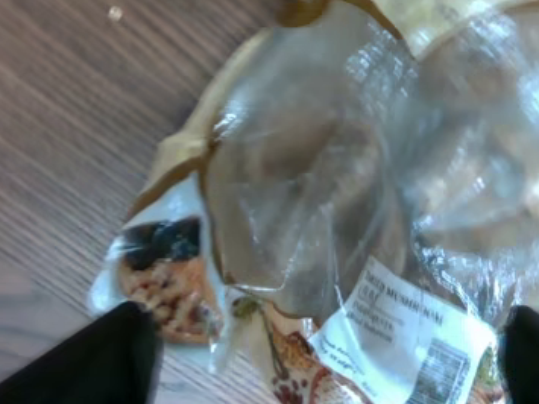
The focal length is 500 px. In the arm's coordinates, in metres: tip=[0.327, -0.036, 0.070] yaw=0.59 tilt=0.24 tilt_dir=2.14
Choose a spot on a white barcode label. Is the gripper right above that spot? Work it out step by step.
White barcode label: at (421, 339)
Where the gripper would land: (318, 294)
Offset right in the picture ≈ 0.023 m
Offset up in the picture ≈ -0.011 m
Picture right, in the arm's axes = (cos(yaw), sin(yaw)) = (cos(0.59), sin(0.59)) = (0.831, 0.556)
Picture up, in the arm's axes = (-sin(yaw), cos(yaw)) = (-0.556, 0.831)
Move = offset right × picture right + offset up × picture up = 0.023 × (0.831, 0.556) + (-0.011) × (-0.556, 0.831) = (0.025, 0.004) m
Goal = tip + move = (0.327, -0.036) + (0.025, 0.004) = (0.352, -0.032) m
Distance to move = √(0.025² + 0.004²) = 0.025 m
Lined up (within 0.02 m)? 0.025 ≥ 0.02, so no
